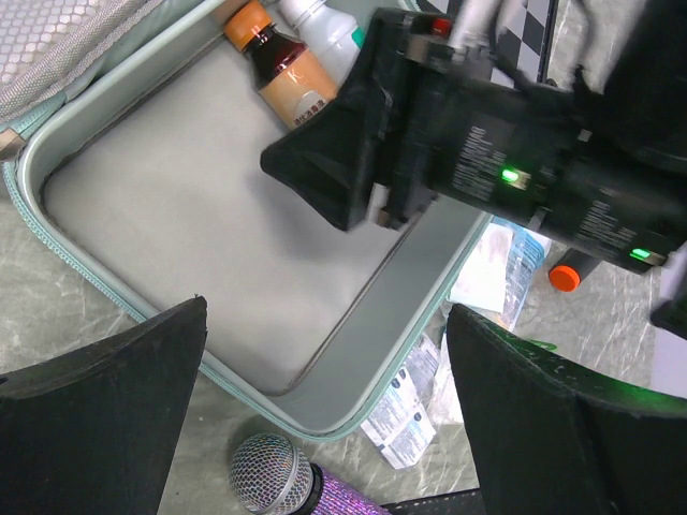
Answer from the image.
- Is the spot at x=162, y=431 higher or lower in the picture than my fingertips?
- Lower
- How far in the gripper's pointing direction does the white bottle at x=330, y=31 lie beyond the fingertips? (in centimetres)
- 21.7 cm
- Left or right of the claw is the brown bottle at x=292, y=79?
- Left
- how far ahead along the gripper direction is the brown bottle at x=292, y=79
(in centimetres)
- 17.7 cm
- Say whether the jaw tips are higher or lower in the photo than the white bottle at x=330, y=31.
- Lower
